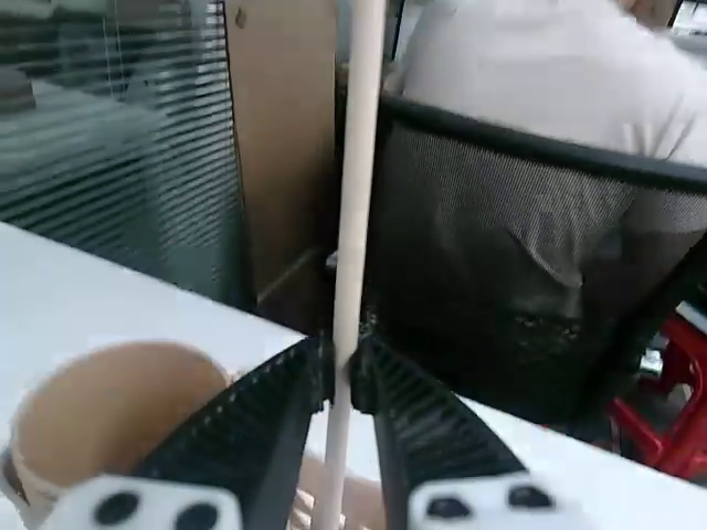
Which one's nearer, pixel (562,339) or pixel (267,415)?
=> pixel (267,415)
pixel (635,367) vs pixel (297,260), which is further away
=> pixel (297,260)
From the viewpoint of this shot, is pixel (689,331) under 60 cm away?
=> no
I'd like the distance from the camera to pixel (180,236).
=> about 103.2 cm
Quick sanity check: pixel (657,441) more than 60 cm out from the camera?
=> yes
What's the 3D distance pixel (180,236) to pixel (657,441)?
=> about 118.0 cm
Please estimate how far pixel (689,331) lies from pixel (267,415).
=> about 127.9 cm
